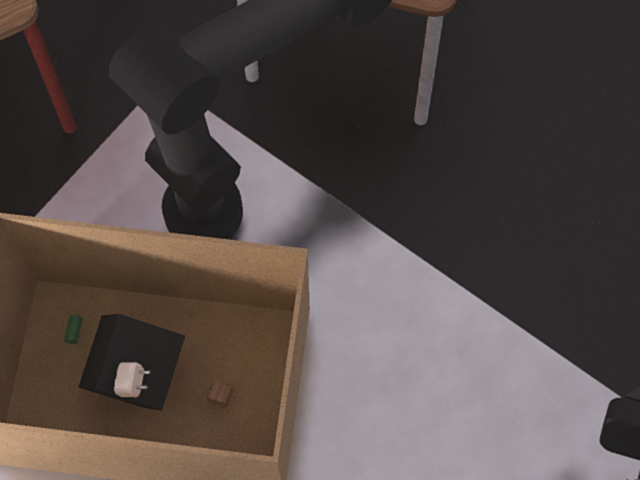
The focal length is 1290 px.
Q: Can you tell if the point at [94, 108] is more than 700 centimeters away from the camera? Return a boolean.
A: False
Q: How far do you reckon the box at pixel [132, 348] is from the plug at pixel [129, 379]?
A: 5 centimeters
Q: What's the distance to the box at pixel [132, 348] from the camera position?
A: 160 centimeters
